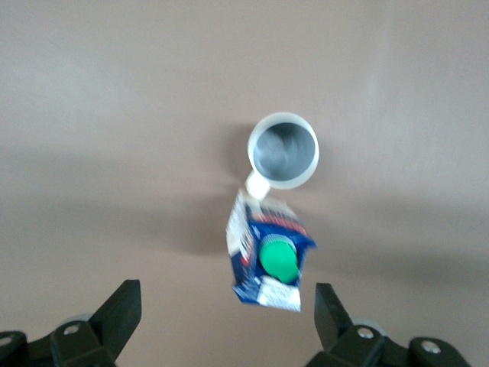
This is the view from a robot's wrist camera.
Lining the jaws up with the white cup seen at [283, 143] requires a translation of six centimetres to the right and ten centimetres up.
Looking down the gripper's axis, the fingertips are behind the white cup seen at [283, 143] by twenty-eight centimetres.
